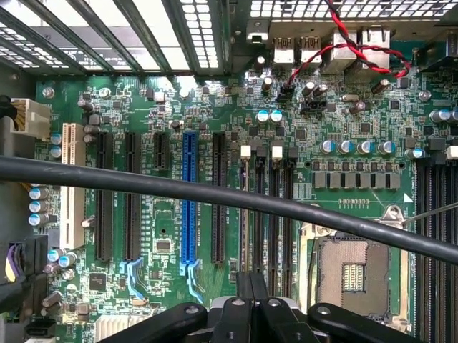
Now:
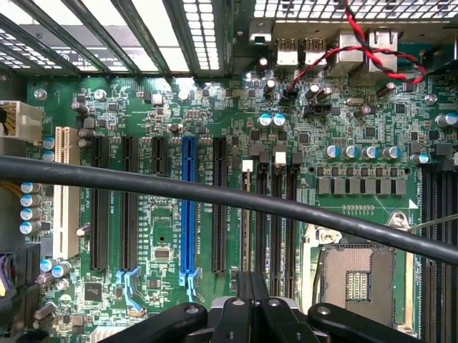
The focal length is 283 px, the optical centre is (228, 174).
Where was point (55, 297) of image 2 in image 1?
[61, 287]
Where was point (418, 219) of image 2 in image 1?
[413, 212]
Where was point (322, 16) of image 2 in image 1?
[316, 15]
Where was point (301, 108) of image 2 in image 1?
[298, 104]
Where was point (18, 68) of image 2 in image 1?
[28, 68]
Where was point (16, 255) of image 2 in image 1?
[25, 245]
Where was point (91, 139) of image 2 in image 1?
[96, 135]
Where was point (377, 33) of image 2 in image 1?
[370, 31]
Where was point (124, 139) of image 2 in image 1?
[128, 135]
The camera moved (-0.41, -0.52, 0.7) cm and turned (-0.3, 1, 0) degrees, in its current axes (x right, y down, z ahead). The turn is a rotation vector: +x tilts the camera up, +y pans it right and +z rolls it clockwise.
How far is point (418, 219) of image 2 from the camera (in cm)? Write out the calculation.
In image 1: (413, 212)
Lens distortion: small
With the camera's turn undone = (413, 212) rotated by (0.3, -1, 0) degrees = (406, 210)
Parallax in x = 406 - 418 = -12 px
Pixels from centre = 406 - 228 = 178 px
Depth = (focal length * move right - pixels from centre * move ahead) / parallax = (283 * (-0.41) - 178 * 0.7) / (-12) = (-116.03 - 124.6) / (-12) = -240.63 / (-12) = 20.1 cm
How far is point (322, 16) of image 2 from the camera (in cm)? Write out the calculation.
In image 1: (316, 15)
Lens distortion: small
With the camera's turn undone = (316, 15) rotated by (0.3, -1, 0) degrees = (311, 14)
Parallax in x = 311 - 322 = -11 px
Pixels from centre = 311 - 228 = 83 px
Depth = (focal length * move right - pixels from centre * move ahead) / parallax = (283 * (-0.41) - 83 * 0.7) / (-11) = (-116.03 - 58.1) / (-11) = -174.13 / (-11) = 15.8 cm
